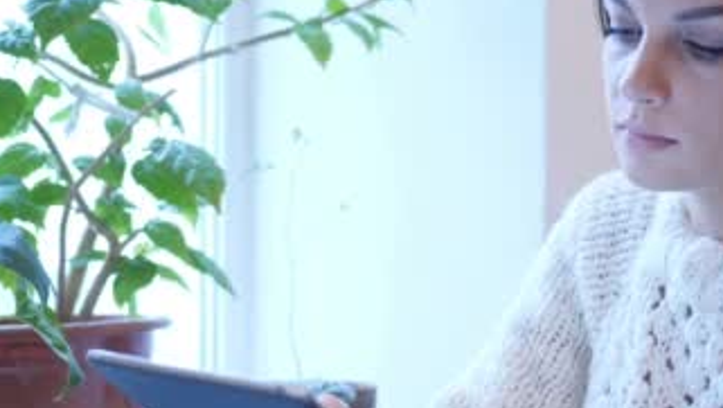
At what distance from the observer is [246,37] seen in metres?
2.10

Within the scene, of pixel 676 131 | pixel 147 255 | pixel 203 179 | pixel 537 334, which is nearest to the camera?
pixel 676 131

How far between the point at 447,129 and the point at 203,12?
14.9 inches

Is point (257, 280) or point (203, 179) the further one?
point (257, 280)

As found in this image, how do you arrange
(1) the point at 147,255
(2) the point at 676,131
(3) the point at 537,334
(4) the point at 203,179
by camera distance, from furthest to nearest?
(1) the point at 147,255, (4) the point at 203,179, (3) the point at 537,334, (2) the point at 676,131

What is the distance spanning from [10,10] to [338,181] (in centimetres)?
49

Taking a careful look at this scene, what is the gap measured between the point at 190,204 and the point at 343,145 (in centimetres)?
42

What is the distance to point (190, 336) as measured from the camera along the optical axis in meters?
2.10

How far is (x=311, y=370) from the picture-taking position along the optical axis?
6.50ft

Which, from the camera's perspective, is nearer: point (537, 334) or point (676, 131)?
point (676, 131)

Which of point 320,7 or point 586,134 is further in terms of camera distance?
point 320,7

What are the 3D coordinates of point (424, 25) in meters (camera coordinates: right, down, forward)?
(0.08, -0.22, 1.79)

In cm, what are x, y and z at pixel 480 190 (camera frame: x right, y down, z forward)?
(14, -2, 169)

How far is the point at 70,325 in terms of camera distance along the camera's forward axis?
1457 millimetres

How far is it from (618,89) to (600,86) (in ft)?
1.97

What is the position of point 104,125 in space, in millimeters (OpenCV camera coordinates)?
(-296, -90, 1647)

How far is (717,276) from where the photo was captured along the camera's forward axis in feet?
3.42

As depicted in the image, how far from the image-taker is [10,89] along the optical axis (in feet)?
4.74

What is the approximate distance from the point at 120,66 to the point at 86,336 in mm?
433

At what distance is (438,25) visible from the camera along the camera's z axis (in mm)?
1771

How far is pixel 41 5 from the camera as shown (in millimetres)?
1356

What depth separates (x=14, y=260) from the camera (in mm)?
1171

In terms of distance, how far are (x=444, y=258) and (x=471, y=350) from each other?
0.12 meters
